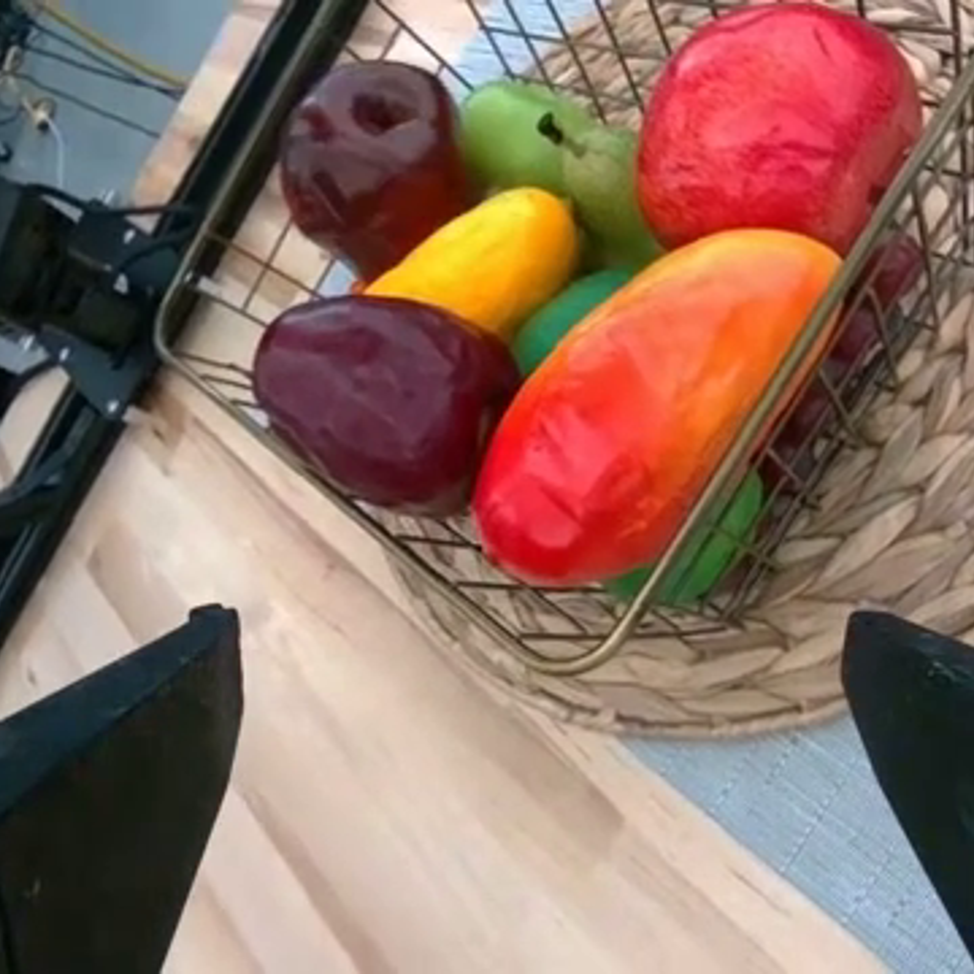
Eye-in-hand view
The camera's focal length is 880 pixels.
1. In the left-right direction, how far is the dark red apple located at (369,163) from the fingers?
[A] right 5cm
[B] left 5cm
B
2. find the forward offset of the dark red apple located at (369,163) from the fingertips along the gripper's axis
[A] 44cm
[B] 26cm
B
3. In the image seen by the wrist camera, must the arm shift upward or downward to aim at the dark red apple located at (369,163)?
[A] down
[B] up
B
